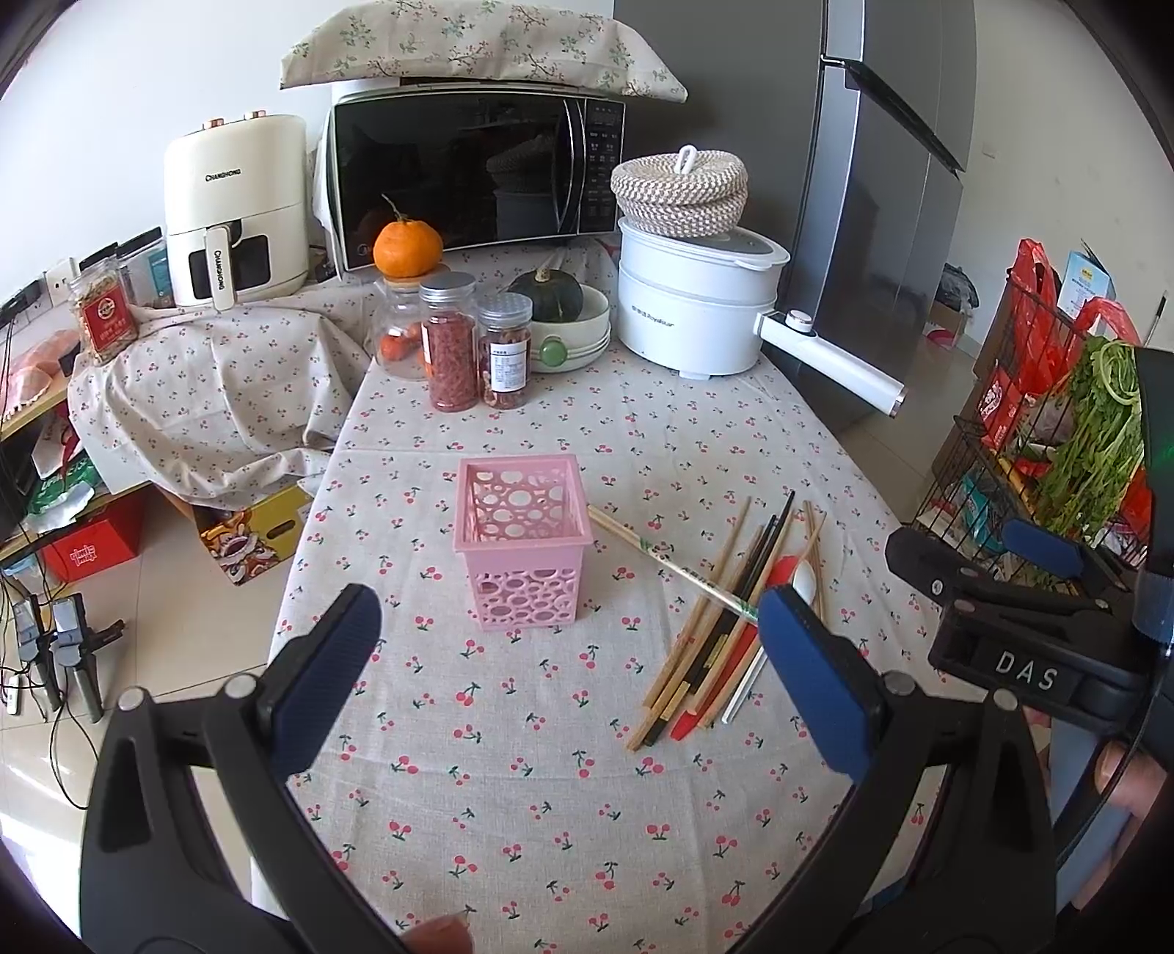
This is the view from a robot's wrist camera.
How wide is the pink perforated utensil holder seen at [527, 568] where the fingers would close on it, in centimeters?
Roughly 7.5 centimeters
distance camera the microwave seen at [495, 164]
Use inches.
Roughly 21.1 inches
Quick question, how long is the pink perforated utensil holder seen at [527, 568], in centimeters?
Roughly 11.6 centimeters
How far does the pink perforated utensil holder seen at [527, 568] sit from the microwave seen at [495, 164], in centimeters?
Roughly 56.4 centimeters
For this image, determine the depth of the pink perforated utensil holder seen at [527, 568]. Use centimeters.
Roughly 25.6 centimeters
